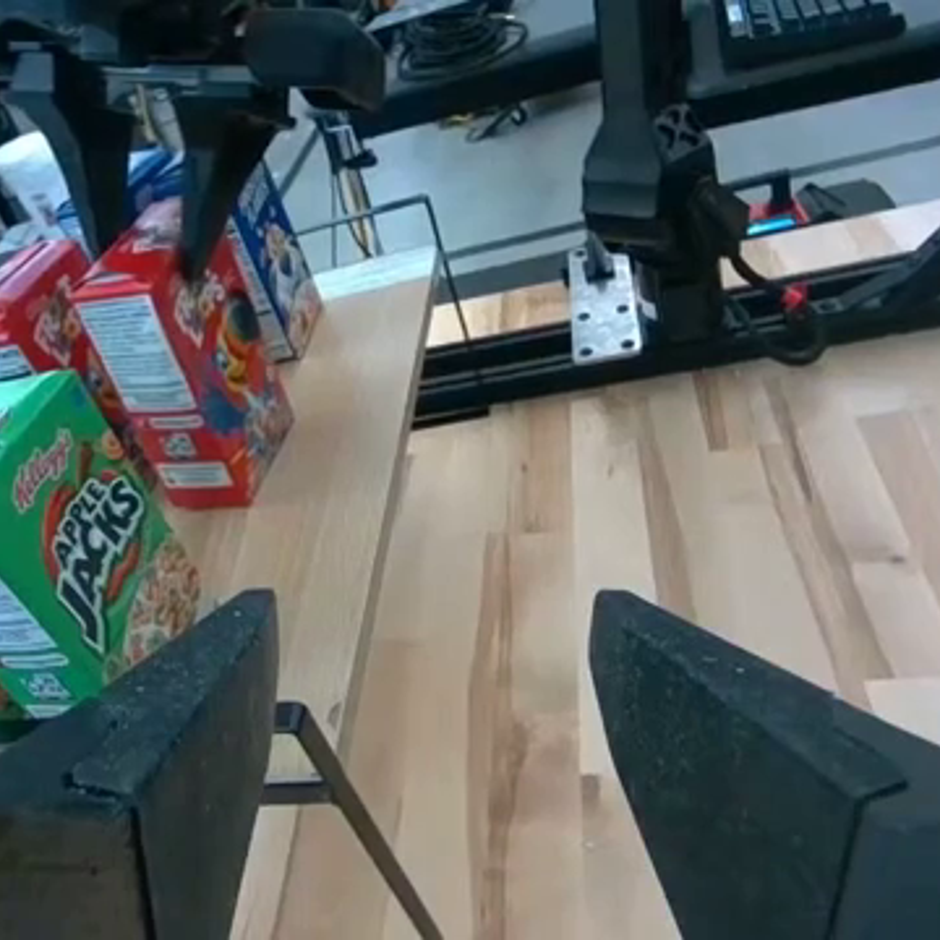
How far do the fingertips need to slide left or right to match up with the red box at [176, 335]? 8.8 centimetres to the left
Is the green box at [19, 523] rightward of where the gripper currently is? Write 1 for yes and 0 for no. 0
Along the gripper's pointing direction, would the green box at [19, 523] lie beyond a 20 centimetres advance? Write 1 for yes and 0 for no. 0
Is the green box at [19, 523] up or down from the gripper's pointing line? down
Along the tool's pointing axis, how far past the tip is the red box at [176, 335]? 25.6 centimetres
